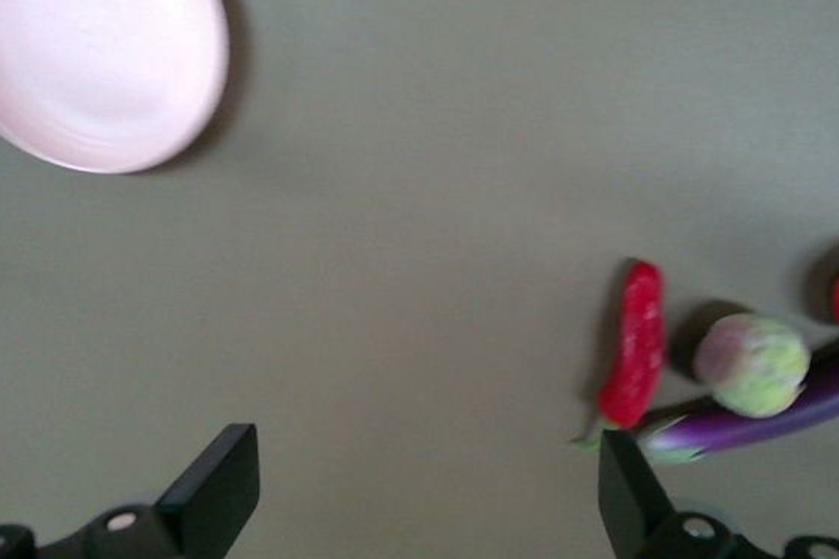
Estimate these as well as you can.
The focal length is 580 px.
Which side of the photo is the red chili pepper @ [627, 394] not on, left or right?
left
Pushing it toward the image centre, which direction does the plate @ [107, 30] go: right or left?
right
